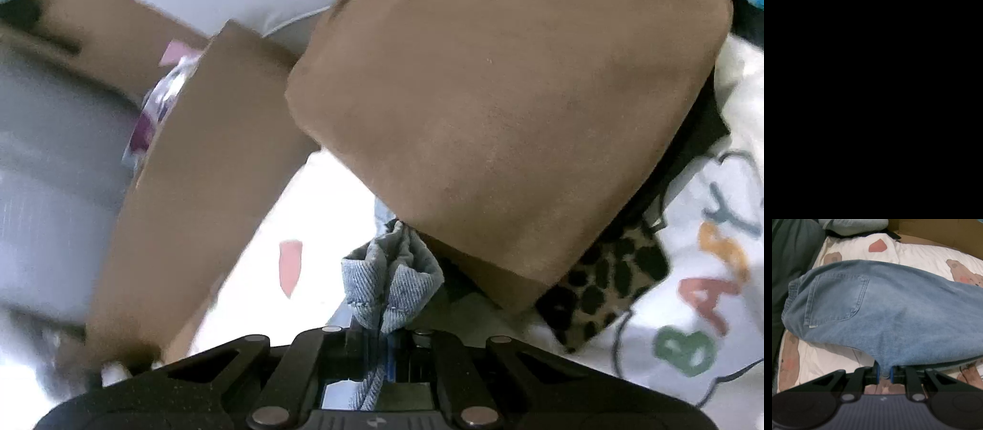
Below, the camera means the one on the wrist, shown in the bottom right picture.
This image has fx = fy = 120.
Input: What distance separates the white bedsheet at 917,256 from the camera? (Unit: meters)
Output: Judging by eye, the white bedsheet at 917,256 is 0.342 metres from the camera.
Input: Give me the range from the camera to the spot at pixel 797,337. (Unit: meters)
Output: The depth of the spot at pixel 797,337 is 0.283 metres.
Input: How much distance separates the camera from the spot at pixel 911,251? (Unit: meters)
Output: The camera sees the spot at pixel 911,251 at a depth of 0.357 metres.
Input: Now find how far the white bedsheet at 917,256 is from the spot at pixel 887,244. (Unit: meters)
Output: Straight-line distance, the spot at pixel 887,244 to the white bedsheet at 917,256: 0.111 metres.
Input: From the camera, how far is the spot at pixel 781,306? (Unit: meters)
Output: Looking through the camera, the spot at pixel 781,306 is about 0.285 metres away.
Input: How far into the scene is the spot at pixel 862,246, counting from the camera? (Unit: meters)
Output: From the lens, the spot at pixel 862,246 is about 0.349 metres away.
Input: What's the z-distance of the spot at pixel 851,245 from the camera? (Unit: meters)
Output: The camera sees the spot at pixel 851,245 at a depth of 0.354 metres.
